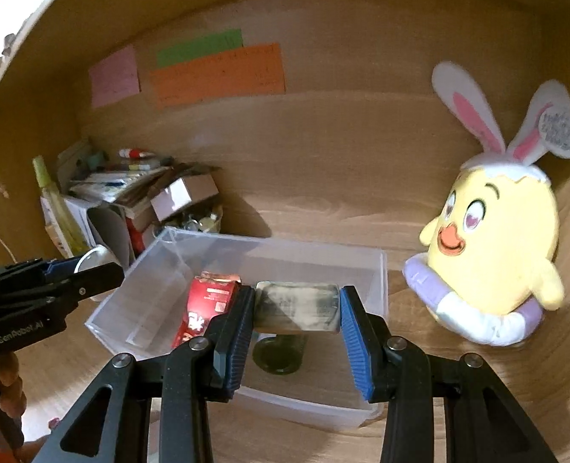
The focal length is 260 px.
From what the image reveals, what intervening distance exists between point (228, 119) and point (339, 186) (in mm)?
171

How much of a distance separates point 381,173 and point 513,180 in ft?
0.55

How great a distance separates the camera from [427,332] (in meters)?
0.24

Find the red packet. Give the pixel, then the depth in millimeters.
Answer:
[206, 304], 271 millimeters

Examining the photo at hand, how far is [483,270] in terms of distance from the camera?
166mm

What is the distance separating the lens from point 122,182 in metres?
0.30

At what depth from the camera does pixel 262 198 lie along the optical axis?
0.38 m

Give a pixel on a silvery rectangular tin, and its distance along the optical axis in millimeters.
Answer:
[297, 309], 115 millimeters

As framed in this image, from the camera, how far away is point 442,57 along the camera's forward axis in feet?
0.65

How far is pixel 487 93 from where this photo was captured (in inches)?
7.71

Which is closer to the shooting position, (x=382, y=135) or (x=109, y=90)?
(x=382, y=135)

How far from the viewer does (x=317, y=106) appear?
28.0 cm

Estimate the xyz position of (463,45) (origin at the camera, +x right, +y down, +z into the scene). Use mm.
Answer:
(187, -198, 177)

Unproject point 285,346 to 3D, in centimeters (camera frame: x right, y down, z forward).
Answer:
(0.0, 9.4, 19.9)

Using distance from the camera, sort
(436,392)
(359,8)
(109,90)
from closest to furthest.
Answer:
(436,392) < (359,8) < (109,90)

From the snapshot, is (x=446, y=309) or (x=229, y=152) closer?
(x=446, y=309)

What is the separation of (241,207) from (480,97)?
34.7cm

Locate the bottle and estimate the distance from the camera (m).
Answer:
(278, 355), 0.199 m

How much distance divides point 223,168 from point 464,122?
318mm

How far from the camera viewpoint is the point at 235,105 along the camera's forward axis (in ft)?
1.01
